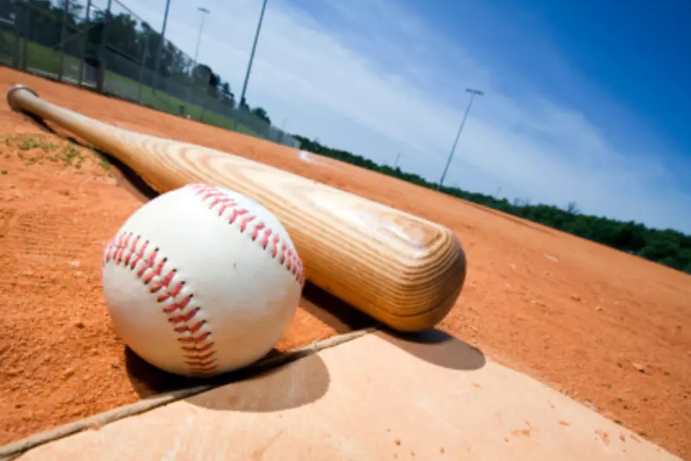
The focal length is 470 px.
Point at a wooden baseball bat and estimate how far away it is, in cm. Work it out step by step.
Position in the image: (312, 217)
Endpoints: (10, 88), (458, 292)
Apparent span = sqrt((458 - 10)**2 + (292 - 88)**2) = 492 px
Physical span ~ 48.0 cm
Distance = focal length * physical span / apparent span = 470 * 48.0 / 492 = 45.9 cm
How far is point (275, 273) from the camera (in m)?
0.31
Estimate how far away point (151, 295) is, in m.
0.29
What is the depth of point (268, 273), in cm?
30.9
